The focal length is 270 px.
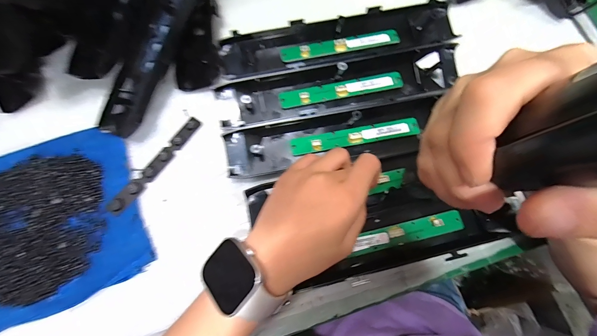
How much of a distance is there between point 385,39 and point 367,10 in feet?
0.131

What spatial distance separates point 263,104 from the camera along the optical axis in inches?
11.71

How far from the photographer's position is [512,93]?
0.324 feet

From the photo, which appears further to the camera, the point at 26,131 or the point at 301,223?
the point at 26,131

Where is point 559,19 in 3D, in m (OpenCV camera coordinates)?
(0.324, -0.184, 0.326)

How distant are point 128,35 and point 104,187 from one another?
162mm

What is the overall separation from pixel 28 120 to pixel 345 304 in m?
0.395

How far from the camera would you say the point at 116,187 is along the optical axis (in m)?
0.278

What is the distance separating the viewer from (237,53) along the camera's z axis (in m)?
0.308

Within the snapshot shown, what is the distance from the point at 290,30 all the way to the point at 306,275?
0.859 feet

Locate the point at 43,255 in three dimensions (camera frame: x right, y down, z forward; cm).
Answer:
(-23.7, 8.1, 25.3)

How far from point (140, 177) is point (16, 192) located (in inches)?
4.59

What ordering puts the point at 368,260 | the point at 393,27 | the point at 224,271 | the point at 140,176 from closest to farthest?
the point at 224,271 < the point at 368,260 < the point at 140,176 < the point at 393,27

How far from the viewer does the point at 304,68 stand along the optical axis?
28.7 centimetres

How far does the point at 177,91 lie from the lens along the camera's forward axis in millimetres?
299

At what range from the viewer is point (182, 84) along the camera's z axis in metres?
0.301

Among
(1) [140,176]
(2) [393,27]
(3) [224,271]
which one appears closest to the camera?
(3) [224,271]

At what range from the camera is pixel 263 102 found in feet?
0.976

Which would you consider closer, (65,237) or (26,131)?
(65,237)

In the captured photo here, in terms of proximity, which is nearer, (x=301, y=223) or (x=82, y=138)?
(x=301, y=223)

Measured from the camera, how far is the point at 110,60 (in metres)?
0.277

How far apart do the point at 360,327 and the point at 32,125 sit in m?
0.449

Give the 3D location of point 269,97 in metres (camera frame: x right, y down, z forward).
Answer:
(-0.031, -0.079, 0.297)
